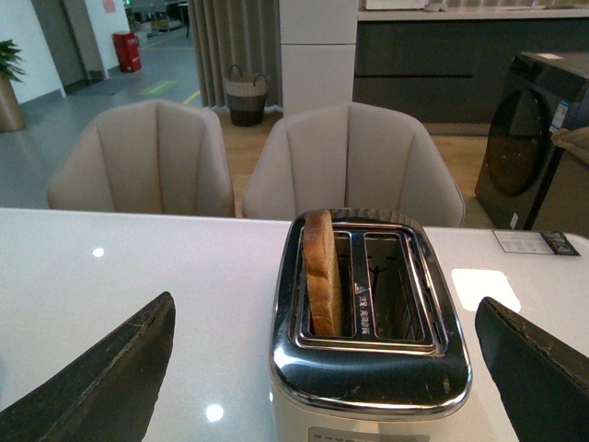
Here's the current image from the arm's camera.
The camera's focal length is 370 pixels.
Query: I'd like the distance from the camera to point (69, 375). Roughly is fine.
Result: 7 centimetres.
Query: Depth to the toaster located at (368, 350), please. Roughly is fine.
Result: 27 centimetres.
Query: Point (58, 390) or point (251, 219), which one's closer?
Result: Point (58, 390).
